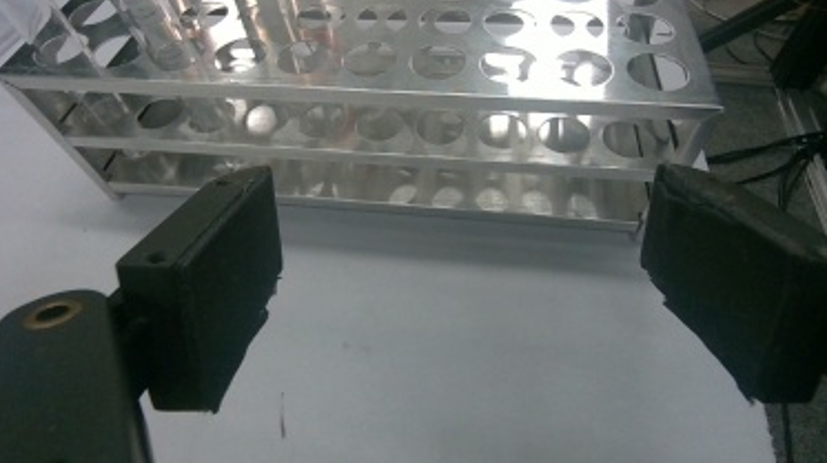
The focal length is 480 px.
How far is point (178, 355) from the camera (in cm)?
6.9
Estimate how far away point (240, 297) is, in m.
0.08
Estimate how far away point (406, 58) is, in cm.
16.2
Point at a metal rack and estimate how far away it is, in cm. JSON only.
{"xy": [484, 85], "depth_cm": 15.4}
